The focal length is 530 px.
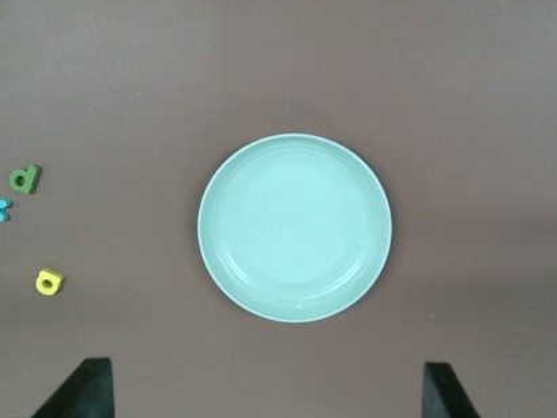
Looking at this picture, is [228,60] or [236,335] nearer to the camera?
[228,60]

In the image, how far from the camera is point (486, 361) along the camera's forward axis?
581 millimetres

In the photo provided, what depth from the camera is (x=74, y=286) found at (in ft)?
1.955

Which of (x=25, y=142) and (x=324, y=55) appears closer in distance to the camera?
(x=324, y=55)

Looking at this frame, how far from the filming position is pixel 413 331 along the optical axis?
1.902 ft

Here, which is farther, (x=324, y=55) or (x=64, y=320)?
(x=64, y=320)

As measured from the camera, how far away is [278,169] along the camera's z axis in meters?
0.549

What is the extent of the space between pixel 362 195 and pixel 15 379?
44.6cm

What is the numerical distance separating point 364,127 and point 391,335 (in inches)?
9.10

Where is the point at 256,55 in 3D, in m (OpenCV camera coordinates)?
(-0.022, -0.157, 0.533)

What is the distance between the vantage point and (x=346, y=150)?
521 millimetres

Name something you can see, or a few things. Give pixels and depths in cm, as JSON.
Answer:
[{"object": "pale green plate", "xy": [294, 228], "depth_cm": 56.2}]

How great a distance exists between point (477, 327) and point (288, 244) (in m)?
0.228

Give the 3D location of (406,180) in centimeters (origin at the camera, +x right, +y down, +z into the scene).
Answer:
(13.5, -3.0, 54.8)

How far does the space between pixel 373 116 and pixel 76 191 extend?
12.79 inches

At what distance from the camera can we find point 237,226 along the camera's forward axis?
1.850 feet

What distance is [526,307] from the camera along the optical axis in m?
0.566

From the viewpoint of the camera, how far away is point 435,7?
512mm
